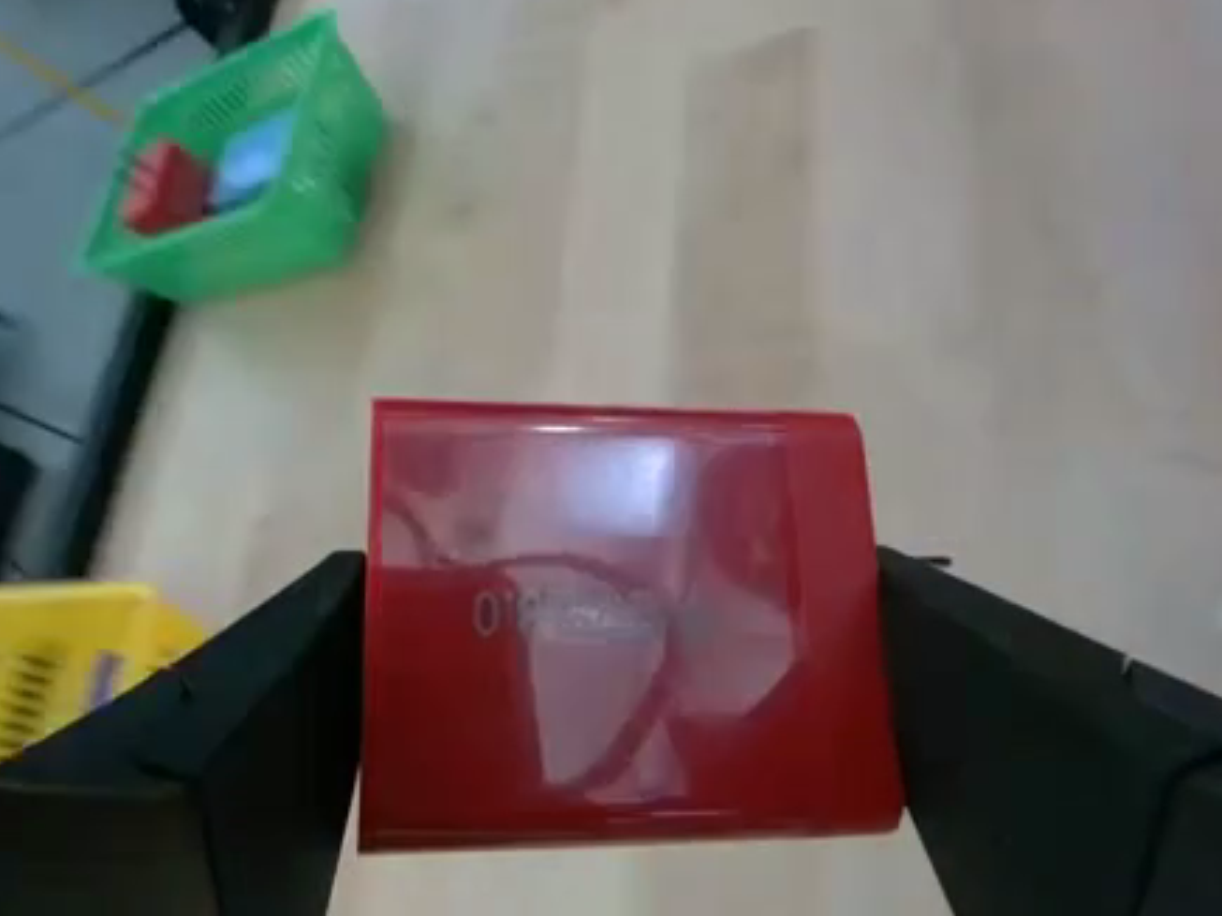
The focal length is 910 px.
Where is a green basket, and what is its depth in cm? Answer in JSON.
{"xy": [282, 234], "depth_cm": 39.8}
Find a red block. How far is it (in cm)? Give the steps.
Position in the image: (625, 675)
Edges: (366, 626), (877, 626)
Size in the image = 877 - 366 = 511 px
Physical size ≈ 5.3 cm
Depth = focal length · physical size / size in the image = 910 · 5.3 / 511 = 9.4 cm
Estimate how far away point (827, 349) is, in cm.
27.0
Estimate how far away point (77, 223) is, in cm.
286.9
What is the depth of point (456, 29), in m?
0.458
